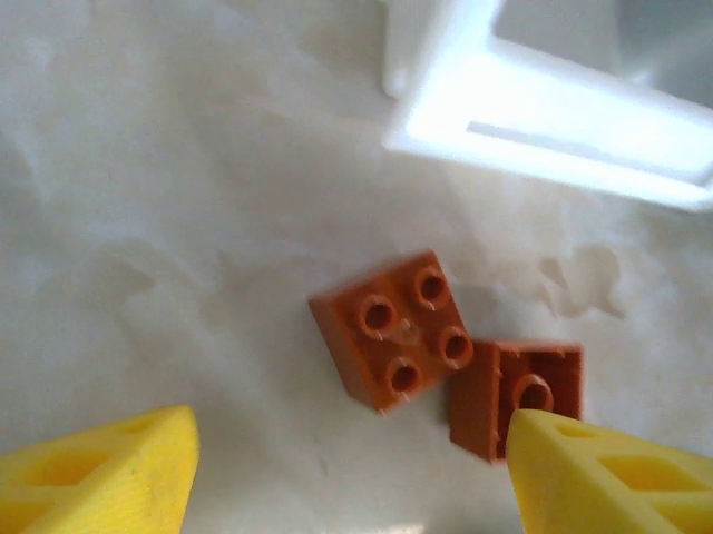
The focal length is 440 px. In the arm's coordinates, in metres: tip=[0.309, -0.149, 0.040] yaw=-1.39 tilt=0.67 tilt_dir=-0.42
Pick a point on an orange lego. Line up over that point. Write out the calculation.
Orange lego: pixel (394, 334)
Going straight down, the gripper lands at: (311, 404)
Gap right in the picture ≈ 0.015 m
Gap up in the picture ≈ 0.020 m
Picture right, in the arm's axes = (cos(yaw), sin(yaw)) = (cos(-1.39), sin(-1.39)) = (0.180, -0.984)
Picture up, in the arm's axes = (-sin(yaw), cos(yaw)) = (0.984, 0.180)
Move = gap right × picture right + gap up × picture up = 0.015 × (0.180, -0.984) + 0.020 × (0.984, 0.180) = (0.022, -0.011) m
Goal = tip + move = (0.309, -0.149) + (0.022, -0.011) = (0.331, -0.160) m
Length of the move = √(0.022² + (-0.011)²) = 0.025 m
Lined up to begin with (within 0.02 m)? 0.025 ≥ 0.02, so no
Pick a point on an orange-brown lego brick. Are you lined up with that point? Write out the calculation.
Orange-brown lego brick: pixel (510, 375)
Going straight down, the gripper lands at: (311, 404)
Gap right in the picture ≈ 0.050 m
Gap up in the picture ≈ 0.008 m
Picture right, in the arm's axes = (cos(yaw), sin(yaw)) = (cos(-1.39), sin(-1.39)) = (0.180, -0.984)
Picture up, in the arm's axes = (-sin(yaw), cos(yaw)) = (0.984, 0.180)
Move = gap right × picture right + gap up × picture up = 0.050 × (0.180, -0.984) + 0.008 × (0.984, 0.180) = (0.017, -0.048) m
Goal = tip + move = (0.309, -0.149) + (0.017, -0.048) = (0.326, -0.197) m
Length of the move = √(0.017² + (-0.048)²) = 0.051 m
Lined up (within 0.02 m)? 0.051 ≥ 0.02, so no
